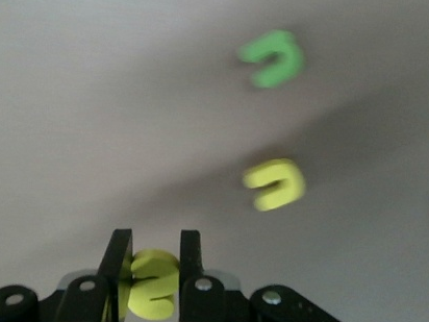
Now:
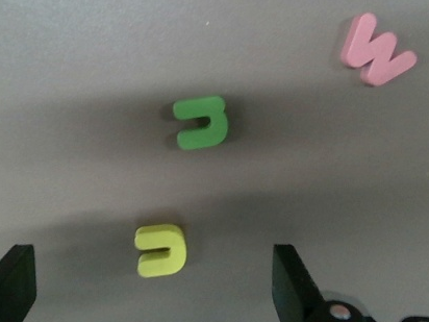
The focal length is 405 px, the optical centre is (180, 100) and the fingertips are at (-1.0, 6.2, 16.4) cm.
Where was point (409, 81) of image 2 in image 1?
out of view
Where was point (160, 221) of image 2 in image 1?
[265, 157]
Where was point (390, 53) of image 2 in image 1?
out of view
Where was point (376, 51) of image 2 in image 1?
out of view
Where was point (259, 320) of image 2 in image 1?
[382, 228]
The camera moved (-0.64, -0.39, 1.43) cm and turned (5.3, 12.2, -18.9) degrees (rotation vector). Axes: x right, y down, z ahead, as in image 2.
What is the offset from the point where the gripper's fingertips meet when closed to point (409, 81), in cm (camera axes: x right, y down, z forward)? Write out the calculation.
Same point in image 1: out of view, so can't triangulate
Estimated depth ≈ 20.1 cm
Right of the camera = (x - centre x) × depth / focal length = (409 - 180) × 20.1 / 405 = 11.4 cm
Down from the camera = (y - centre y) × depth / focal length = (81 - 100) × 20.1 / 405 = -0.9 cm
From the fingertips = (right, down, depth) - fingertips = (11.4, -0.9, 20.1) - (-1.0, 6.2, 16.4) = (12.4, -7.1, 3.7) cm
Would closing now pinch that exact spot? no
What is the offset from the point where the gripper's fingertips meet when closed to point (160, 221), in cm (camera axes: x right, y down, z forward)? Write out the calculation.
Same point in image 1: (265, 157)
Lens distortion: small
Corrected for the turn = (265, 157) rotated by (-5.3, -12.2, 18.9) degrees = (151, 205)
Shift in y = 205 - 221 = -16 px
Pixels from centre = 205 - 100 = 105 px
Depth = (focal length × move down - pixels from centre × move ahead) / shift = (405 × (-0.39) - 105 × 1.43) / (-16) = (-157.95 - 150.15) / (-16) = -308.1 / (-16) = 19.3 cm
Right of the camera = (x - centre x) × depth / focal length = (160 - 180) × 19.3 / 405 = -1.0 cm
Down from the camera = (y - centre y) × depth / focal length = (221 - 100) × 19.3 / 405 = 5.8 cm
From the fingertips = (right, down, depth) - fingertips = (-1.0, 5.8, 19.3) - (-1.0, 6.2, 16.4) = (0.0, -0.4, 2.9) cm
Would closing now pinch that exact spot? no
